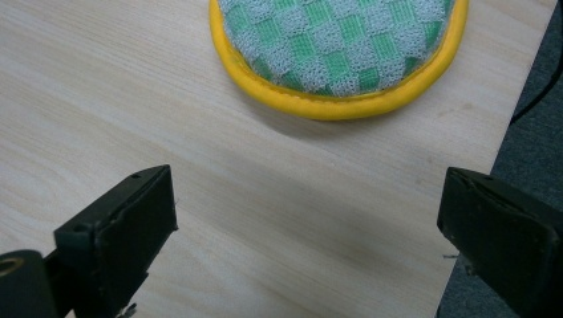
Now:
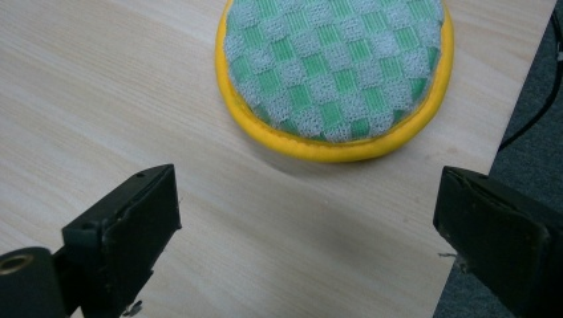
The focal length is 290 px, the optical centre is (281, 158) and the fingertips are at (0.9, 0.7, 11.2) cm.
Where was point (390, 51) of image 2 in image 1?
out of view
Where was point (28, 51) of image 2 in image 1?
[7, 15]
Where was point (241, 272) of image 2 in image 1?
[244, 241]
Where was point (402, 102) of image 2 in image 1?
[415, 48]
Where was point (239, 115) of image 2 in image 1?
[237, 74]
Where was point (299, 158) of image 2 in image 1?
[303, 116]
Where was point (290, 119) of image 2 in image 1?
[292, 72]
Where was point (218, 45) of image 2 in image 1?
out of view
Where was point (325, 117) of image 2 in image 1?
[331, 67]
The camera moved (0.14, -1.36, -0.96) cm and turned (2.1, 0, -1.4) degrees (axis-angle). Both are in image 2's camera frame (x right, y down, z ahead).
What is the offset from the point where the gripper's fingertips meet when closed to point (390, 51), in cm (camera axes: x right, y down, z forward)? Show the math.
Same point in image 1: out of view, so can't triangulate
Depth by eye ≈ 12.7 cm
Right of the camera ≈ 4.9 cm
Down from the camera ≈ -4.8 cm
From the fingertips = (right, down, depth) - fingertips = (4.9, -4.8, 12.7) - (0.9, 0.7, 11.2) = (4.0, -5.5, 1.5) cm
Would the fingertips close on that exact spot? no
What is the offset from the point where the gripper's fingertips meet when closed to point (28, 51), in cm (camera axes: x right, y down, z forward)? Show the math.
Same point in image 1: (7, 15)
Lens distortion: small
With the camera's turn undone = (7, 15) rotated by (-2.1, 0, 1.4) degrees = (15, 22)
Parallax in y = 22 - 51 = -29 px
Pixels from centre = 22 - 158 = -136 px
Depth = (focal length * move down - pixels from centre * move ahead) / parallax = (290 * (-1.36) - (-136) * (-0.96)) / (-29) = (-394.4 - 130.56) / (-29) = -524.96 / (-29) = 18.1 cm
Right of the camera ≈ -15.9 cm
Down from the camera ≈ -6.8 cm
From the fingertips = (right, down, depth) - fingertips = (-15.9, -6.8, 18.1) - (0.9, 0.7, 11.2) = (-16.8, -7.5, 6.9) cm
Would the fingertips close on that exact spot? no
